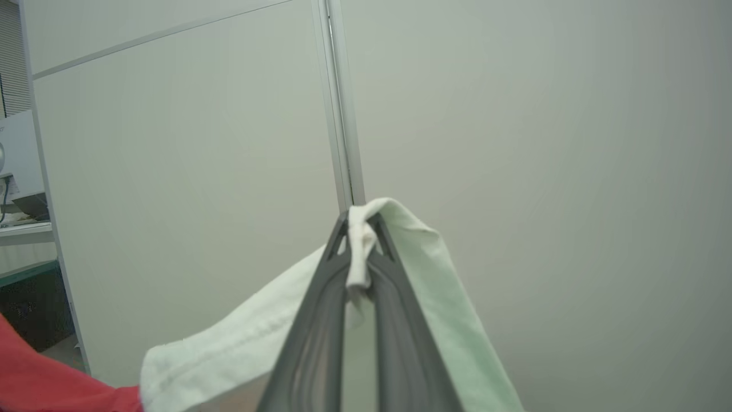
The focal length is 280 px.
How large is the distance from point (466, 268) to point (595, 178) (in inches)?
13.23

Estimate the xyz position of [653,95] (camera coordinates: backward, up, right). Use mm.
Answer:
(-556, 223, 603)

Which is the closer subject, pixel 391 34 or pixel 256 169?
pixel 391 34

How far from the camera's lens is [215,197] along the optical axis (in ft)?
2.467

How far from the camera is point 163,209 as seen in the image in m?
0.783

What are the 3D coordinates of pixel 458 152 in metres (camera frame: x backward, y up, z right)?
(-0.637, 0.115, 0.213)

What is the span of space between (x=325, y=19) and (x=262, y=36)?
0.544 ft

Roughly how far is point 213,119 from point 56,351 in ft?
6.755

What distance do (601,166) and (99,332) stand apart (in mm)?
1492

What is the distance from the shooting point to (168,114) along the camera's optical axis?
75.2cm

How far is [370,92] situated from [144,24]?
25.99 inches

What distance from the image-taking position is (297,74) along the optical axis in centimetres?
68.4

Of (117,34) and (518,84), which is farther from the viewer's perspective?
(117,34)

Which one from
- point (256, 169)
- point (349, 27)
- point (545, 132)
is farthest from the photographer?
point (256, 169)

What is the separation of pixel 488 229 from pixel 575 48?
427 millimetres

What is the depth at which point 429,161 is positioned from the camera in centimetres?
65.0

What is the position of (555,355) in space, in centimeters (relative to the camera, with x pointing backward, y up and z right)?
(-63.6, -35.6, 44.2)

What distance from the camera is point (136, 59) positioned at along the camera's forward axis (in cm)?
75.3

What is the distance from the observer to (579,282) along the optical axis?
24.15 inches

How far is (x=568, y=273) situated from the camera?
2.022ft

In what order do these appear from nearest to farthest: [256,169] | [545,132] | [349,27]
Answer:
[545,132] → [349,27] → [256,169]

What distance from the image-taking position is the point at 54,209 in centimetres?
85.5
